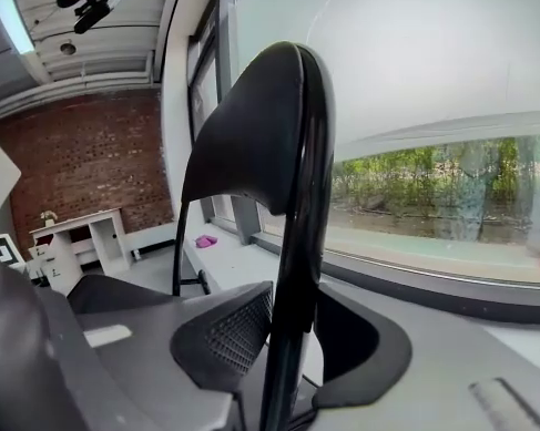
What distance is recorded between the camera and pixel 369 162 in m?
0.385

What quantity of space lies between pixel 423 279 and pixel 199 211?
5.812 ft

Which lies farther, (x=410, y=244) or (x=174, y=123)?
(x=174, y=123)

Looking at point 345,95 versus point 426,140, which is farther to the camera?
point 345,95

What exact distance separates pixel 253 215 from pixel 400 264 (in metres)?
0.749

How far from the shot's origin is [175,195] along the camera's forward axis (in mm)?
1529

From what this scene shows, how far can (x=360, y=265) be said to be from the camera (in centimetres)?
43.5

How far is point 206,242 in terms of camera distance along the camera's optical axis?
1.048 metres

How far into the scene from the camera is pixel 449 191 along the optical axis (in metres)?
0.242

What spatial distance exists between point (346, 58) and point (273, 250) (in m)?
0.788

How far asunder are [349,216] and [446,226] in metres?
0.277

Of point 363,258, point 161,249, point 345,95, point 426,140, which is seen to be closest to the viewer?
point 426,140

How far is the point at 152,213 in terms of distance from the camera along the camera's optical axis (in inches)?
90.45

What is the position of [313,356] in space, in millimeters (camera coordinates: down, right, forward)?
(289, 78, 281)

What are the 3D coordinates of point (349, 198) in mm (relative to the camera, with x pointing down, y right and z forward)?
(-50, 245, 475)

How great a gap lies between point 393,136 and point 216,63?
40.65 inches

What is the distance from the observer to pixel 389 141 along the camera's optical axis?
322mm

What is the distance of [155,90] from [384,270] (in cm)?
340.2

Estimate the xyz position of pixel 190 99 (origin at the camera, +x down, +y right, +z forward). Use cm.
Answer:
(-116.2, -85.4, 144.1)

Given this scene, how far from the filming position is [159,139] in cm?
221.0

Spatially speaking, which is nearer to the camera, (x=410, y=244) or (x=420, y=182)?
(x=420, y=182)

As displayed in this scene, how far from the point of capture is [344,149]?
1.426 feet

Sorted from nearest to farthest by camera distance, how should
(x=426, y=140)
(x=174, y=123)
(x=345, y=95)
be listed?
1. (x=426, y=140)
2. (x=345, y=95)
3. (x=174, y=123)
